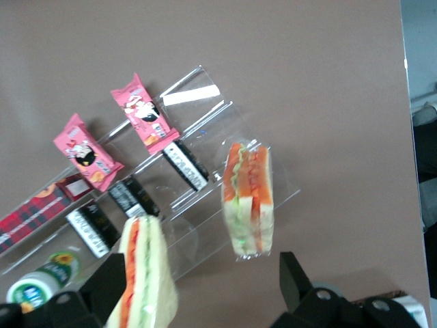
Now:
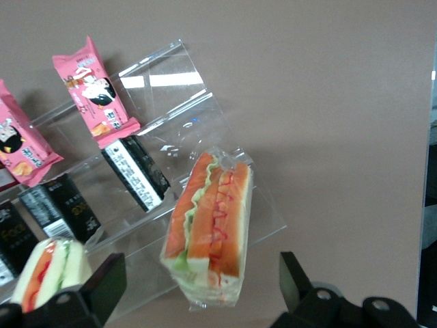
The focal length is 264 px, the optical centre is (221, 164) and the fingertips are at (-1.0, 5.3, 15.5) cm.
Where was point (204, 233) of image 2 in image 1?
[246, 186]
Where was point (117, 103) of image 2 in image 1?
[161, 119]
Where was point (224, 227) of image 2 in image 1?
[257, 182]
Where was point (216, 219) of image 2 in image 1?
[251, 179]
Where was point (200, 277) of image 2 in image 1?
[246, 213]
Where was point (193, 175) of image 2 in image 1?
[230, 158]
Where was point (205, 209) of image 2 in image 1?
[243, 174]
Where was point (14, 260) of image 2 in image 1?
[107, 238]
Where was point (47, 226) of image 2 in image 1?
[128, 210]
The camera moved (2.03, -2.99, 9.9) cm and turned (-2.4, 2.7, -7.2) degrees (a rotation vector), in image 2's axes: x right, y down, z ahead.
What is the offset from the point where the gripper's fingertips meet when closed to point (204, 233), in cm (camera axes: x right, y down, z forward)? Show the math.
In image 1: (246, 186)
Lens distortion: small
With the camera's turn undone = (246, 186) rotated by (2.4, -2.7, 7.2) degrees = (231, 177)
Disparity in y = 177 - 233 = -56 px
Pixels from centre = 177 - 164 = 13 px
Depth = (focal length · move down - pixels from centre · move ahead) / disparity = (264 · (-2.99) - 13 · 9.9) / (-56) = (-789.36 - 128.7) / (-56) = -918.06 / (-56) = 16.4 cm
Right of the camera = (x - centre x) · depth / focal length = (204 - 221) · 16.4 / 264 = -1.1 cm
Down from the camera = (y - centre y) · depth / focal length = (233 - 164) · 16.4 / 264 = 4.3 cm
Offset = (right, down, depth) - fingertips = (-1.1, 4.3, 16.4) - (-1.0, 5.3, 15.5) = (-0.1, -1.0, 0.9) cm
Would the fingertips close on that exact spot? maybe
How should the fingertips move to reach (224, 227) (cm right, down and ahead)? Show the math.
In image 1: (257, 182)
Lens distortion: small
With the camera's turn undone = (257, 182) rotated by (2.4, -2.7, 7.2) degrees = (243, 174)
Disparity in y = 174 - 227 = -53 px
Pixels from centre = 174 - 164 = 10 px
Depth = (focal length · move down - pixels from centre · move ahead) / disparity = (264 · (-2.99) - 10 · 9.9) / (-53) = (-789.36 - 99) / (-53) = -888.36 / (-53) = 16.8 cm
Right of the camera = (x - centre x) · depth / focal length = (224 - 221) · 16.8 / 264 = 0.2 cm
Down from the camera = (y - centre y) · depth / focal length = (227 - 164) · 16.8 / 264 = 4.0 cm
Offset = (right, down, depth) - fingertips = (0.2, 4.0, 16.8) - (-1.0, 5.3, 15.5) = (1.2, -1.3, 1.3) cm
Would the fingertips close on that exact spot? maybe
